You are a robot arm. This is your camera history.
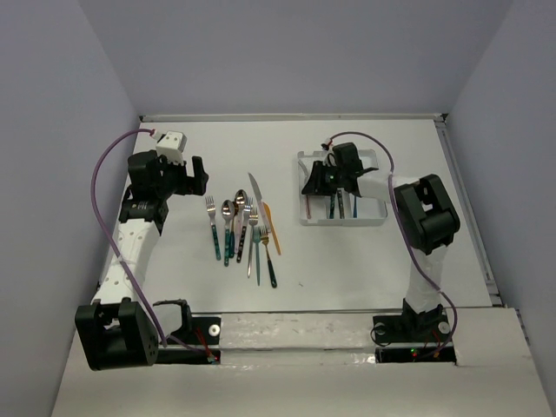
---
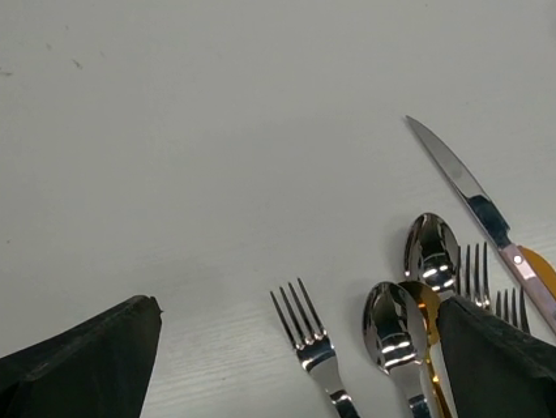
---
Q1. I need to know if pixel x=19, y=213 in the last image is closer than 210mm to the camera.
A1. no

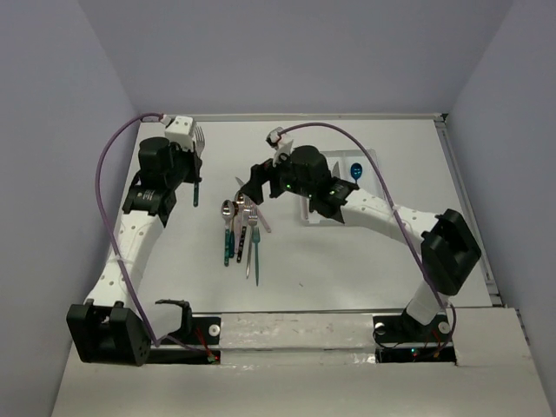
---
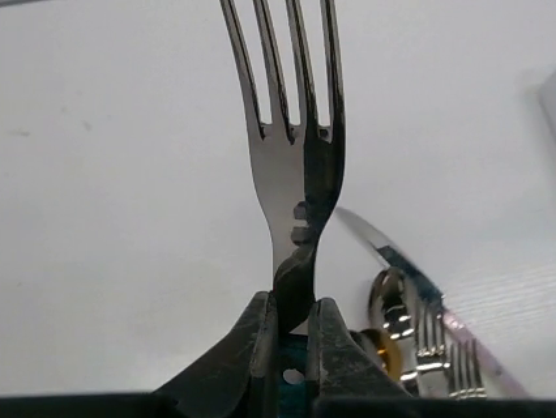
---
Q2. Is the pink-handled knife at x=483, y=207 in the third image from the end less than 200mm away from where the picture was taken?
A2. no

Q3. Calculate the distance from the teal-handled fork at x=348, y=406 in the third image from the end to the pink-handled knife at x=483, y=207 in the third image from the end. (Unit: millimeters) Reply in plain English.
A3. 169mm or so.

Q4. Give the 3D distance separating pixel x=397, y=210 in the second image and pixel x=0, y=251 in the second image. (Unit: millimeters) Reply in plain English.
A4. That's roughly 271mm.

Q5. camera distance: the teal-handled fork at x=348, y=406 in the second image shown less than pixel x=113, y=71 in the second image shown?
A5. yes

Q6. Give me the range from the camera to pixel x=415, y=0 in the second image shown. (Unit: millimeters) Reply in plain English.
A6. It's about 415mm away.

